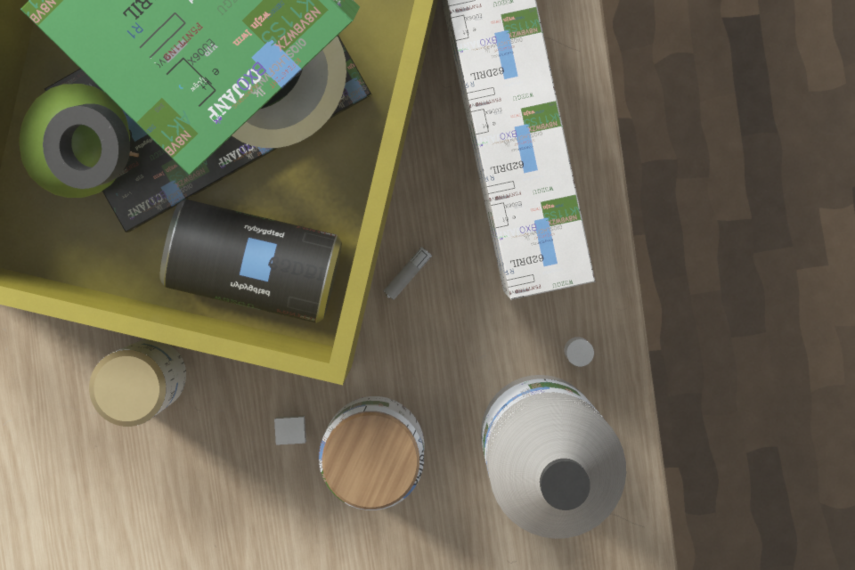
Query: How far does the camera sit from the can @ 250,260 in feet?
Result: 5.1
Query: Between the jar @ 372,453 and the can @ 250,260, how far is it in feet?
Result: 0.5
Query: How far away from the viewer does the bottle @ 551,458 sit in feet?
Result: 4.4
